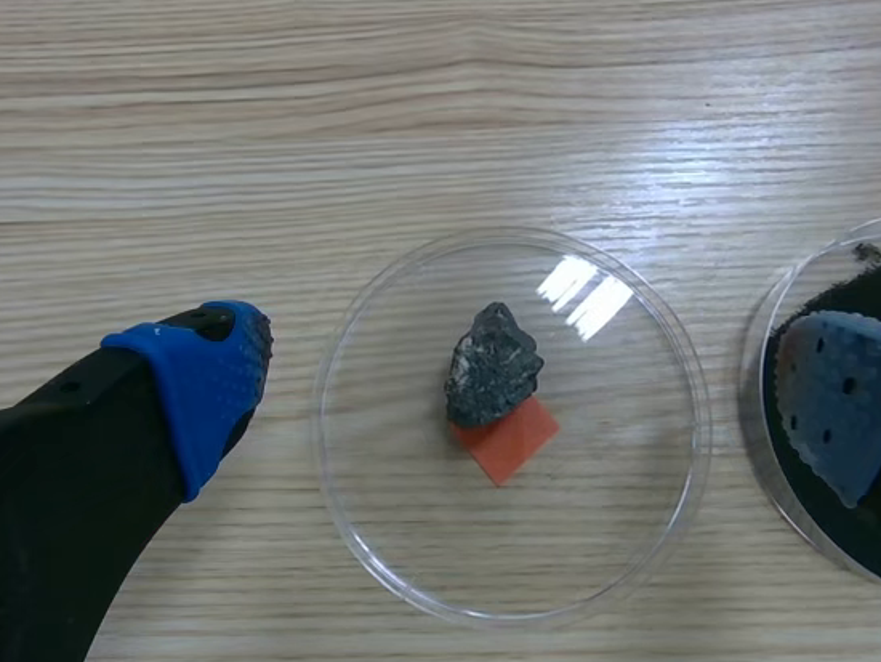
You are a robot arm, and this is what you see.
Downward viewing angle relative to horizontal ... 78 deg
